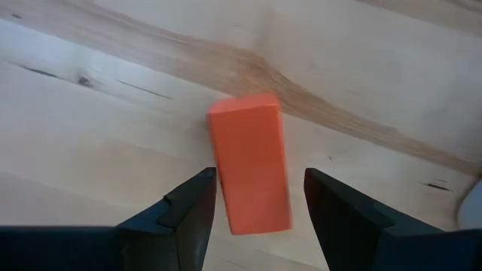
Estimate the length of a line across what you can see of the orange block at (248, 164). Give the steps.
True span ≈ 2.8 cm
Edges: (219, 169), (284, 160)
Span in pixels = √((284 - 219)² + (169 - 160)²) = 66 px
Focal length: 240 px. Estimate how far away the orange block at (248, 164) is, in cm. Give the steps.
Distance = focal length × true span / span in pixels = 240 × 2.8 / 66 = 10.2 cm
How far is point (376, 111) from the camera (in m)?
0.123
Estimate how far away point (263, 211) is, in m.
0.111
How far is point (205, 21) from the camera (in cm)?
11.3
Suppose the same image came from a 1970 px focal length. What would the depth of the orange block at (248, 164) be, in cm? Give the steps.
Distance = focal length × true span / span in pixels = 1970 × 2.8 / 66 = 83.6 cm
